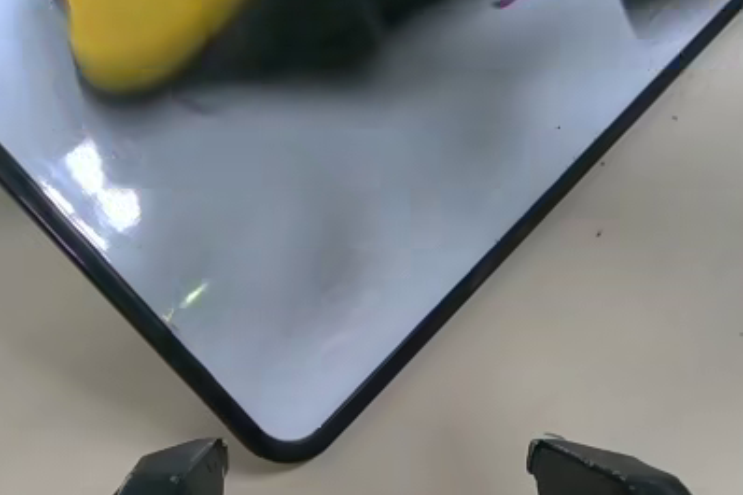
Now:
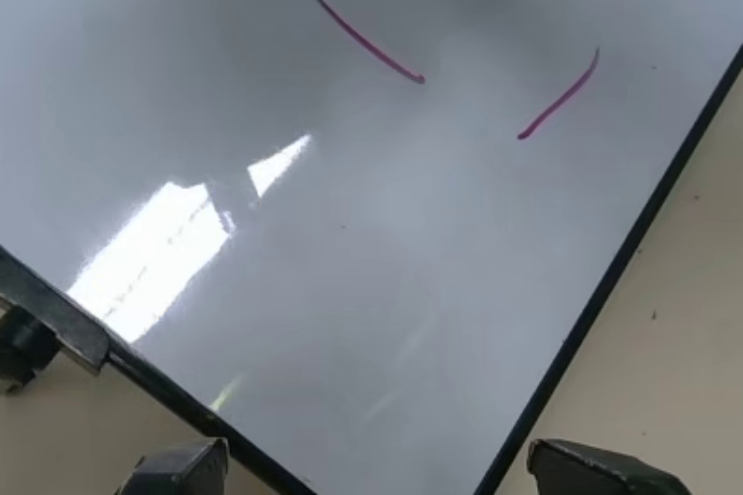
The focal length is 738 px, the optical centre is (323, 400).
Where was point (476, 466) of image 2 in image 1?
[375, 354]
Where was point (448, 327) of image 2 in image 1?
[373, 198]
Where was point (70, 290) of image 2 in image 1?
out of view
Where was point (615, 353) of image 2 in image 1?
[550, 268]
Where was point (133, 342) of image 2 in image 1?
[2, 132]
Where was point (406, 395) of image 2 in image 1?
[310, 261]
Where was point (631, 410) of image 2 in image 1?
[554, 328]
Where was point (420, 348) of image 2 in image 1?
[337, 214]
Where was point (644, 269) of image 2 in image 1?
[601, 187]
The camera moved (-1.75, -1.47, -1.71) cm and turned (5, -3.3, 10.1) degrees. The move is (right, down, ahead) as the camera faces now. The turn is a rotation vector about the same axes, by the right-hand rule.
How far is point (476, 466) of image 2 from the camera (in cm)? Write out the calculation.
Same point in image 1: (375, 354)
Lens distortion: small
Without the rotation = (375, 354) rotated by (-5, 3.3, -10.1) degrees = (414, 406)
Parallax in x = 414 - 476 = -62 px
Pixels from centre = 414 - 323 = 91 px
Depth = (focal length * move right - pixels from centre * move ahead) / parallax = (738 * (-1.75) - 91 * (-1.71)) / (-62) = (-1291.5 - (-155.61)) / (-62) = -1135.89 / (-62) = 18.3 cm
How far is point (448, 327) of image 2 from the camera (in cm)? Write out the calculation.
Same point in image 1: (373, 198)
Lens distortion: small
Without the rotation = (373, 198) rotated by (-5, 3.3, -10.1) degrees = (384, 256)
Parallax in y = 256 - 327 = -71 px
Pixels from centre = 256 - 400 = -144 px
Depth = (focal length * move down - pixels from centre * move ahead) / parallax = (738 * (-1.47) - (-144) * (-1.71)) / (-71) = (-1084.86 - 246.24) / (-71) = -1331.1 / (-71) = 18.7 cm
